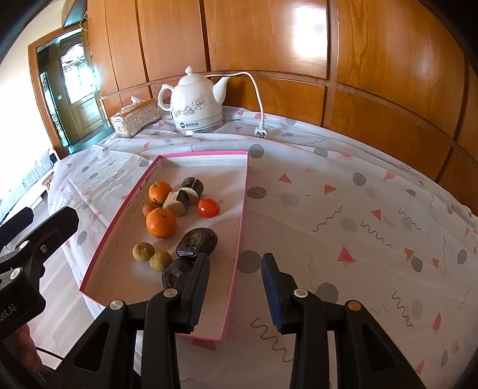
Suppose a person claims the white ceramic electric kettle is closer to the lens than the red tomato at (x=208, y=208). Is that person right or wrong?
wrong
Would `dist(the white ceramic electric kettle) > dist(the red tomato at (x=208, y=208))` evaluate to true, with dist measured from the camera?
yes
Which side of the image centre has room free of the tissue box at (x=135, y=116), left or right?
right
